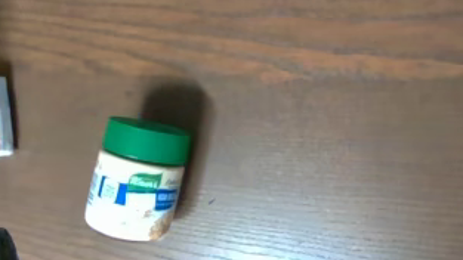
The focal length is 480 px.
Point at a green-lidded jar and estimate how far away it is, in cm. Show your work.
Pixel: (145, 146)
Opposite edges: (94, 169), (178, 190)
Size in the image = √((178 - 94)² + (190 - 169)²) = 87 px
Actual size ≈ 6.3 cm
Distance from the camera = focal length × actual size / size in the image = 480 × 6.3 / 87 = 34.8 cm
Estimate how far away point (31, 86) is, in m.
0.455
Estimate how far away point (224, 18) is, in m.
0.405
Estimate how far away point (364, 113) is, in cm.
36.8
